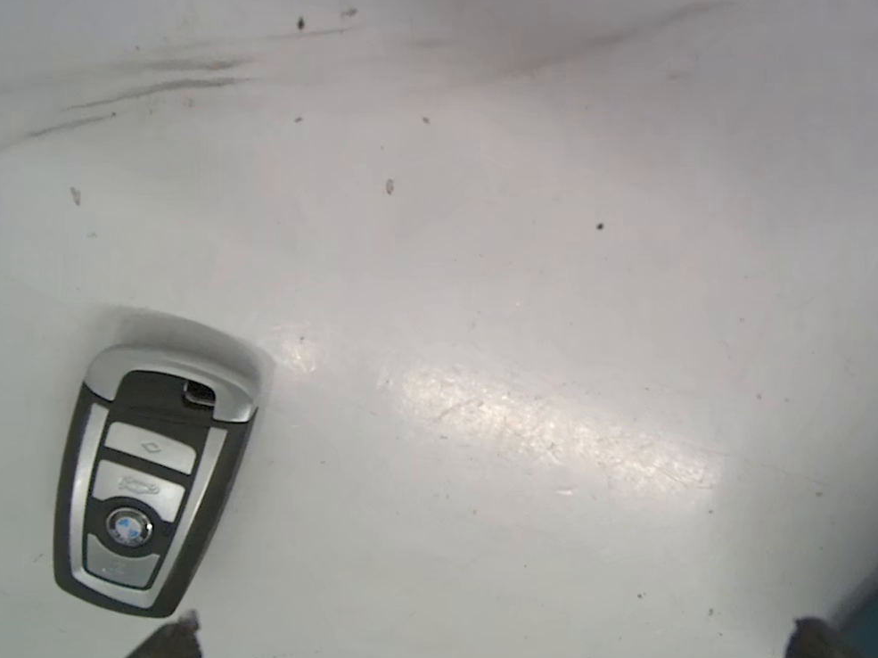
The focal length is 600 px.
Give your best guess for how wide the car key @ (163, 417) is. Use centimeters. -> 3.9
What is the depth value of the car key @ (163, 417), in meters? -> 0.144
